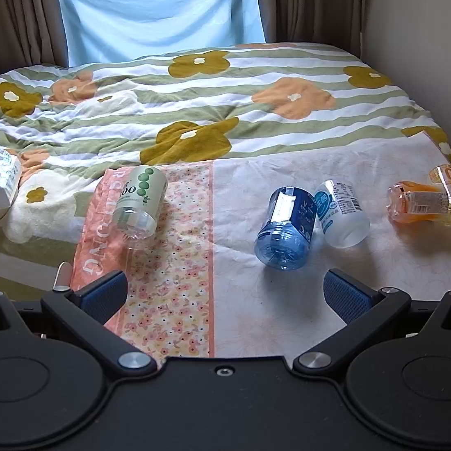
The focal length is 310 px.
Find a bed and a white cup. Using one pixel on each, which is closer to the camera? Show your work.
Bed: at (190, 103), depth ≈ 101.1 cm
White cup: at (341, 213), depth ≈ 34.4 cm
Compare the depths: 34.4 < 101.1
Answer: white cup
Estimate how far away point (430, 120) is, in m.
0.77
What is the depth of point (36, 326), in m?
0.08
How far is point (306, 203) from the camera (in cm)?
36.1
